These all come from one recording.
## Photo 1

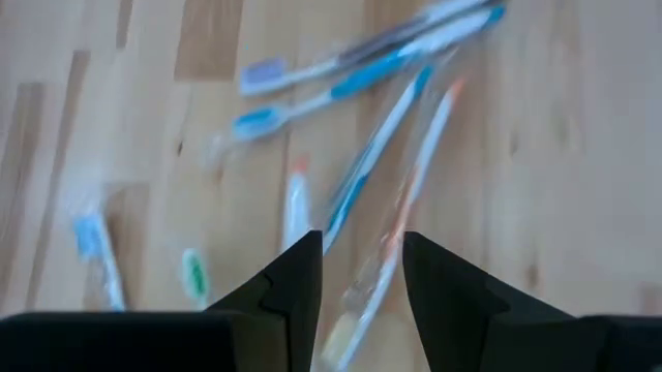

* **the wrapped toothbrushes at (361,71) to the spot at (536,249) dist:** 5.8 in.
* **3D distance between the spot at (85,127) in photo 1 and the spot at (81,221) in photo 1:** 2.7 in.
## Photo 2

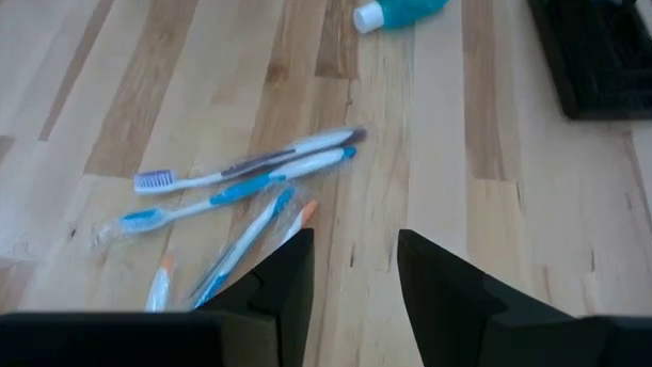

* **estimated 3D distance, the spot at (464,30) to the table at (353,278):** 10.0 in.
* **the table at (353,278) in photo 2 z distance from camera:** 9.6 in.
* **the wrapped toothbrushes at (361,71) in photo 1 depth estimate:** 8.4 in.
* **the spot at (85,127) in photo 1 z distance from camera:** 9.6 in.
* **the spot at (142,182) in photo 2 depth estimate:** 10.2 in.
